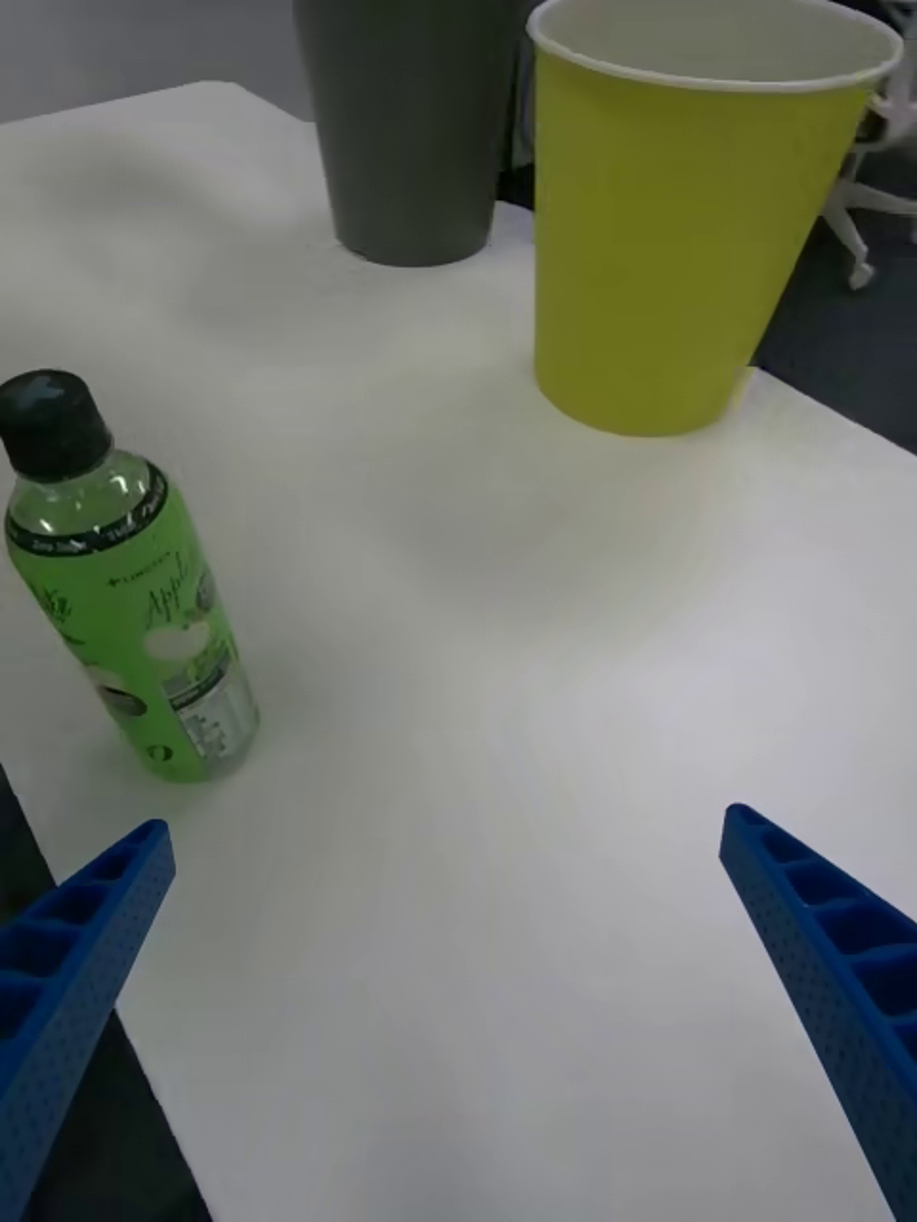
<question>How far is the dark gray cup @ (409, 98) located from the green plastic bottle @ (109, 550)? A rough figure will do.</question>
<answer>52 cm</answer>
